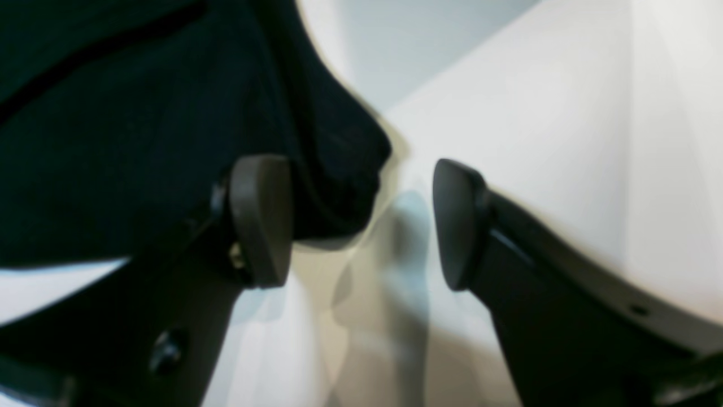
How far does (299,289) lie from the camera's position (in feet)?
0.38

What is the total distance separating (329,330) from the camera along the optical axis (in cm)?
11.3

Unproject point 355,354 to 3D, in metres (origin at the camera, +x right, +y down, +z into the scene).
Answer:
(-0.002, 0.054, 0.112)

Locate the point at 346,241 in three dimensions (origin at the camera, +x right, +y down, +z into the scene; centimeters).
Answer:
(-0.6, 1.4, 11.8)

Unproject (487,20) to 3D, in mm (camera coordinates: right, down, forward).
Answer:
(57, -85, 142)

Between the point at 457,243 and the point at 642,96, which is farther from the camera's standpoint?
the point at 642,96

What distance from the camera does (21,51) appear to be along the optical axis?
0.12 metres

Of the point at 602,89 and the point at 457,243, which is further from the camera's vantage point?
the point at 602,89

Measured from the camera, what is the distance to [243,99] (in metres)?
0.12

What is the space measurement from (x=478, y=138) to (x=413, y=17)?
63 millimetres

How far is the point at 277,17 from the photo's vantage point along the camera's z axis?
5.10 inches

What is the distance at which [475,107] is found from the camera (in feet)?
0.44

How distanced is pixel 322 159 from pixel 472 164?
0.06 meters

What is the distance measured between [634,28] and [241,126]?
0.616 feet

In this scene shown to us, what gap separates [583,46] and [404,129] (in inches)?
3.78

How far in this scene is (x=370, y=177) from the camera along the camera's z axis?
0.12m

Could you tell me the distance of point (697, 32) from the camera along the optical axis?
0.15 metres

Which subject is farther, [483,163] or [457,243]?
[483,163]

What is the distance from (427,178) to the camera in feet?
0.41

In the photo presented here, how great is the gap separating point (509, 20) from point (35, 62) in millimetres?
201

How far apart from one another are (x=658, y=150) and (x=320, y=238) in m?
0.15
